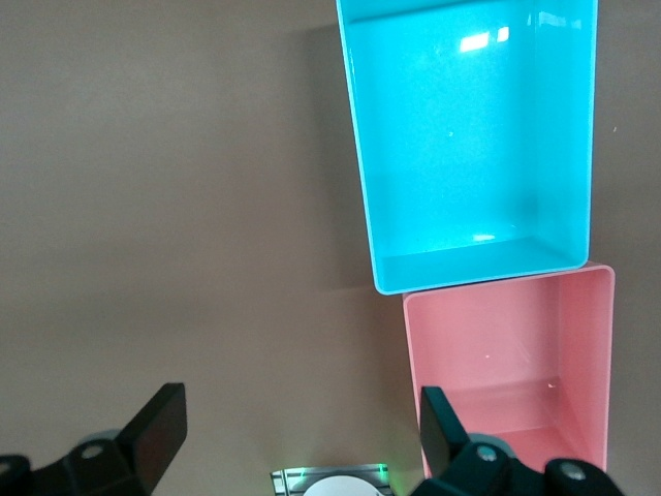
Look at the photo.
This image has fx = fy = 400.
Measured from the camera, is point x=232, y=24 farther than point x=31, y=338?

No

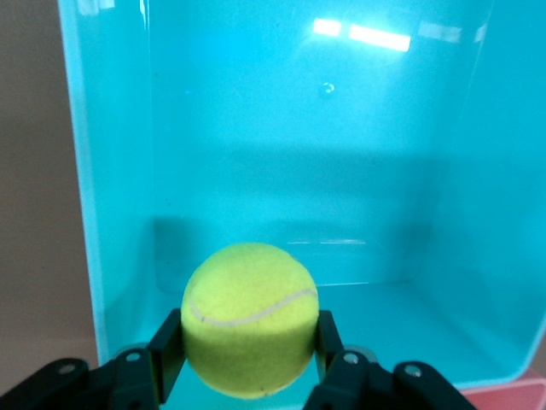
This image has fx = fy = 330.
Measured from the camera, is point x=508, y=193 farther than point x=460, y=310?

No

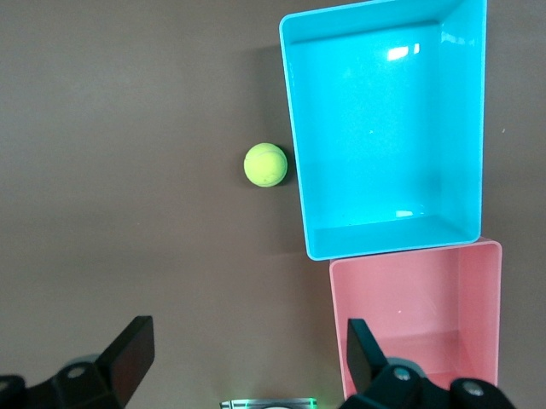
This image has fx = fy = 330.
Measured from the camera, is point x=45, y=377 farther than point x=137, y=196?

Yes

